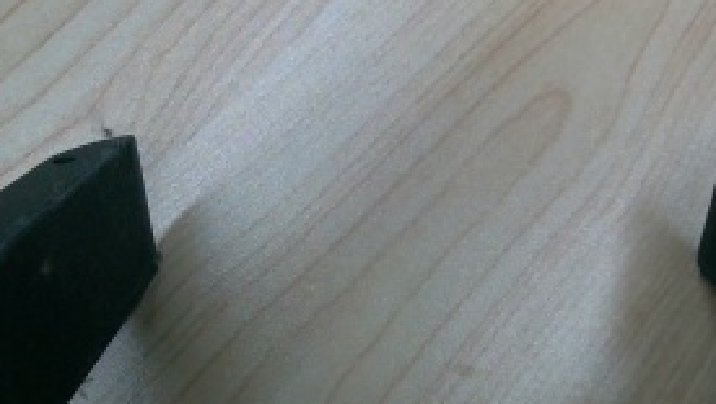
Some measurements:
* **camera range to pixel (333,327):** 91 mm.
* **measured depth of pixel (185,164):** 101 mm.
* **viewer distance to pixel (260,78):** 107 mm.
